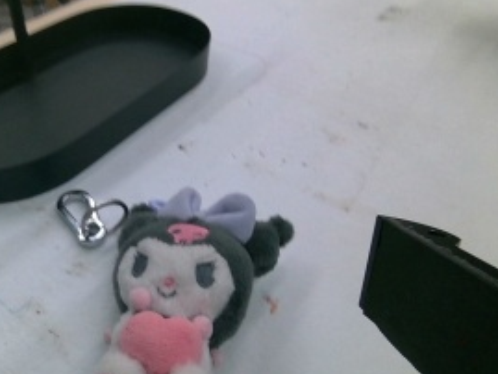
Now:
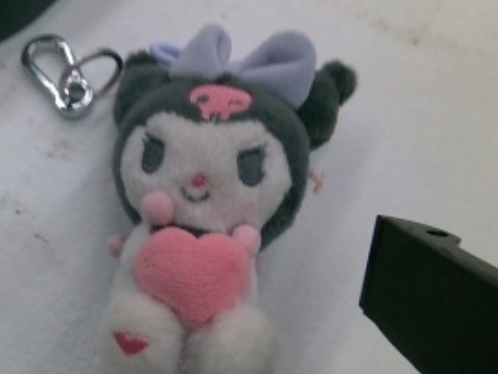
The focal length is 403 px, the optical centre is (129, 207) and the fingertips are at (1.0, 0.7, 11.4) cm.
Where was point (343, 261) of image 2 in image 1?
[293, 368]
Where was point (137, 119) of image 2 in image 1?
[132, 242]
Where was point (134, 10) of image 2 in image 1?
[141, 177]
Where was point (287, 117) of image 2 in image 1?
[233, 245]
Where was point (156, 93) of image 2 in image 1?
[147, 228]
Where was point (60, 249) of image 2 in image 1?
[67, 342]
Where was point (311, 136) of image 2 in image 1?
[256, 263]
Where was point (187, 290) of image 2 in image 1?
[153, 349]
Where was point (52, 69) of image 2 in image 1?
[78, 212]
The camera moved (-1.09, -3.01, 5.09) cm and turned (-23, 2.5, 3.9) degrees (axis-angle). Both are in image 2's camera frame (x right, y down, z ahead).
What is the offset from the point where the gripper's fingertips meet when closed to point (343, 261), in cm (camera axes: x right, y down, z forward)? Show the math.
Match in image 1: (293, 368)
Lens distortion: small
Without the rotation = (293, 368) rotated by (23, -2.5, -3.9) degrees = (267, 188)
Shift in x = 267 - 343 = -76 px
Pixels from centre = 267 - 129 = 138 px
Depth = (focal length * move right - pixels from centre * move ahead) / shift = (403 * (-1.09) - 138 * 5.09) / (-76) = (-439.27 - 702.42) / (-76) = -1141.69 / (-76) = 15.0 cm
Right of the camera = (x - centre x) * depth / focal length = (343 - 129) * 15.0 / 403 = 8.0 cm
Down from the camera = (y - centre y) * depth / focal length = (261 - 207) * 15.0 / 403 = 2.0 cm
From the fingertips = (right, down, depth) - fingertips = (8.0, 2.0, 15.0) - (1.0, 0.7, 11.4) = (7.0, 1.3, 3.6) cm
Between the fingers? no
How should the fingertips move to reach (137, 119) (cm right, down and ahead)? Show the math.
Match in image 1: (132, 242)
Lens distortion: small
Without the rotation = (132, 242) rotated by (23, -2.5, -3.9) degrees = (111, 76)
Shift in y = 76 - 119 = -43 px
Pixels from centre = 76 - 207 = -131 px
Depth = (focal length * move down - pixels from centre * move ahead) / shift = (403 * (-3.01) - (-131) * 5.09) / (-43) = (-1213.03 - (-666.79)) / (-43) = -546.24 / (-43) = 12.7 cm
Right of the camera = (x - centre x) * depth / focal length = (137 - 129) * 12.7 / 403 = 0.3 cm
Down from the camera = (y - centre y) * depth / focal length = (119 - 207) * 12.7 / 403 = -2.8 cm
From the fingertips = (right, down, depth) - fingertips = (0.3, -2.8, 12.7) - (1.0, 0.7, 11.4) = (-0.7, -3.5, 1.3) cm
Between the fingers? no
